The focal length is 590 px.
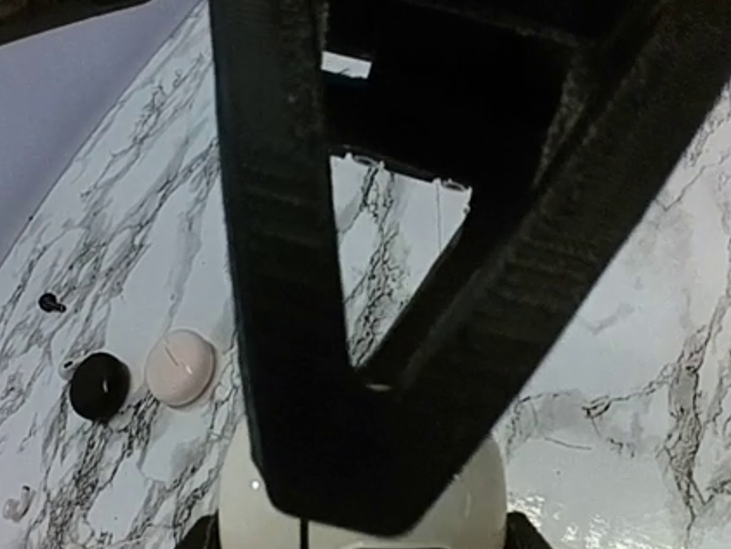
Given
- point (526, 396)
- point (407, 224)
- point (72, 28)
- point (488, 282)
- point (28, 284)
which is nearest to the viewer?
point (488, 282)

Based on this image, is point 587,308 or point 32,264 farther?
point 32,264

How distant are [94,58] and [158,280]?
0.354 m

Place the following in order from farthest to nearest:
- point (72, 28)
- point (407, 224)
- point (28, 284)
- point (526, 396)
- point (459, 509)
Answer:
1. point (72, 28)
2. point (28, 284)
3. point (407, 224)
4. point (526, 396)
5. point (459, 509)

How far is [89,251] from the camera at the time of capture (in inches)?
19.01

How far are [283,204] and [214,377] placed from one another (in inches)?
12.82

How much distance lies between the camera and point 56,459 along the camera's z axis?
1.237 feet

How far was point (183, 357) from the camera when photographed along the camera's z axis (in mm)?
347

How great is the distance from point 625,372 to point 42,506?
1.279ft

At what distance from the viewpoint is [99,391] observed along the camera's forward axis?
366 mm

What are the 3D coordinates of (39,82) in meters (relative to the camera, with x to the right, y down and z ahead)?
(-0.364, -0.210, 0.559)

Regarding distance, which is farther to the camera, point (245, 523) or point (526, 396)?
point (526, 396)

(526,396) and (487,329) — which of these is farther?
(526,396)

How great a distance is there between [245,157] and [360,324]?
0.939ft

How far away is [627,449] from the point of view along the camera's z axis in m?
0.240

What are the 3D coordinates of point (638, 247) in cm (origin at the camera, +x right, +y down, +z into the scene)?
(14.2, -1.3, 28.3)

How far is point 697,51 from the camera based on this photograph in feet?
0.153

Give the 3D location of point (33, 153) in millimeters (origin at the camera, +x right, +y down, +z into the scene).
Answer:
(-372, -131, 577)

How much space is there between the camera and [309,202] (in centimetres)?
5.0

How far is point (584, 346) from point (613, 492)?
7.3 centimetres

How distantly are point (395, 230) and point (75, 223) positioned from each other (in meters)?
0.339

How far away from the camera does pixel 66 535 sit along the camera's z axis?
1.112 ft

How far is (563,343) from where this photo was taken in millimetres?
277
